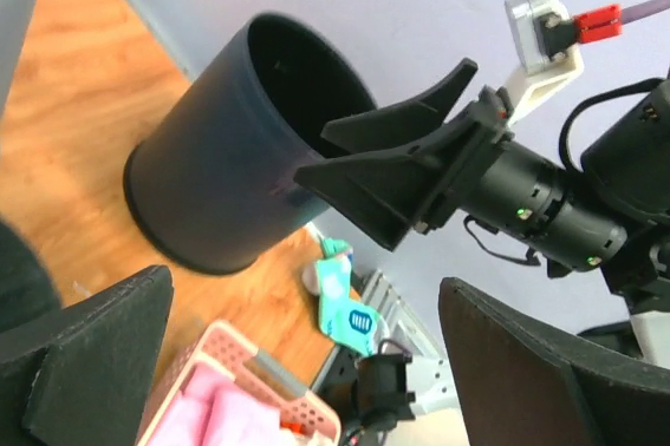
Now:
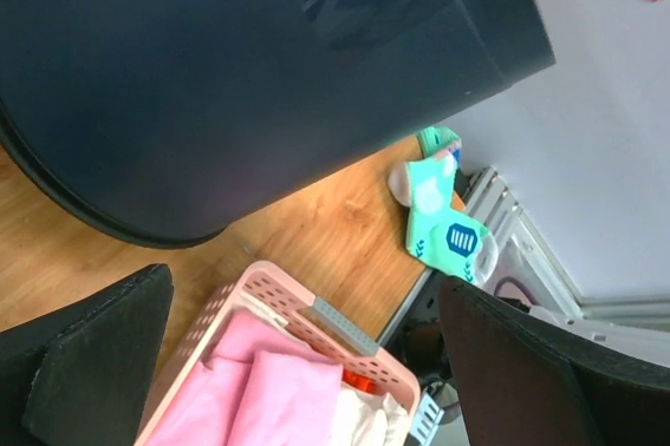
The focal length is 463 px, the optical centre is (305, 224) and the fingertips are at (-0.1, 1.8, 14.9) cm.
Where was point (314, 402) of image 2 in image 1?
[262, 430]
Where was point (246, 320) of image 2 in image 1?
[206, 371]
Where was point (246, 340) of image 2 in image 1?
[207, 383]
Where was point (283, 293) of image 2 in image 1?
[234, 347]
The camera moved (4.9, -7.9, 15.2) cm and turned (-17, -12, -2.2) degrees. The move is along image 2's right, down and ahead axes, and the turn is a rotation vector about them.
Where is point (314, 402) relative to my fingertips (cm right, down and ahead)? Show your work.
Same point in image 1: (262, 430)
Lens distortion: small
Without the rotation = (262, 430) rotated by (17, 12, 2.2) degrees = (355, 281)
Shift in y = 281 - 402 = -121 px
Pixels from centre = 281 - 224 = 57 px
Depth = (focal length · move down - pixels from centre · move ahead) / shift = (463 · (-7.9) - 57 · 15.2) / (-121) = (-3657.7 - 866.4) / (-121) = -4524.1 / (-121) = 37.4 cm
Right of the camera = (x - centre x) · depth / focal length = (314 - 305) · 37.4 / 463 = 0.7 cm
Down from the camera = (y - centre y) · depth / focal length = (402 - 224) · 37.4 / 463 = 14.4 cm
From the fingertips = (right, down, depth) - fingertips = (0.7, 14.4, 37.4) - (-0.1, 1.8, 14.9) = (0.8, 12.6, 22.5) cm
Is that point where the fingertips would close? no
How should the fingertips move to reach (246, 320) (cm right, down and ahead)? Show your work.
Same point in image 1: (206, 371)
Lens distortion: small
Without the rotation = (206, 371) rotated by (17, 12, 2.2) degrees = (305, 225)
Shift in y = 225 - 320 = -95 px
Pixels from centre = 225 - 224 = 1 px
Depth = (focal length · move down - pixels from centre · move ahead) / shift = (463 · (-7.9) - 1 · 15.2) / (-95) = (-3657.7 - 15.2) / (-95) = -3672.9 / (-95) = 38.7 cm
Right of the camera = (x - centre x) · depth / focal length = (246 - 305) · 38.7 / 463 = -4.9 cm
Down from the camera = (y - centre y) · depth / focal length = (320 - 224) · 38.7 / 463 = 8.0 cm
From the fingertips = (right, down, depth) - fingertips = (-4.9, 8.0, 38.7) - (-0.1, 1.8, 14.9) = (-4.8, 6.2, 23.8) cm
Is that point where the fingertips would close? no
